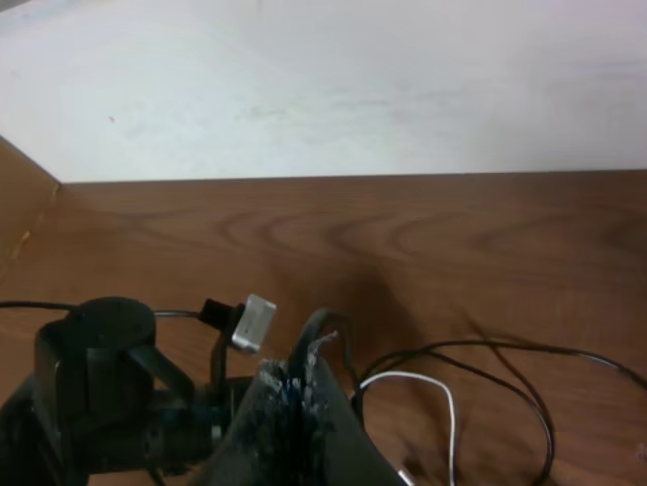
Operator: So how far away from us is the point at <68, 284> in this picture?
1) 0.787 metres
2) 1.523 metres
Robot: 1)
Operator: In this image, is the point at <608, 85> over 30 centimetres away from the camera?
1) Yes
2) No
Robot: 1)
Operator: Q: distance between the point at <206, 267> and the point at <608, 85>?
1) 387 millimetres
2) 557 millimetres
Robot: 2)
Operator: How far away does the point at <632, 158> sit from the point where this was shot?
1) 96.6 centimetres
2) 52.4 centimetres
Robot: 2)
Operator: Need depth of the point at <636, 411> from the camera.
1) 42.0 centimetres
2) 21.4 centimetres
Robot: 1)
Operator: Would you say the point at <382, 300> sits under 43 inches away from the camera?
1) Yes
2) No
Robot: 1)
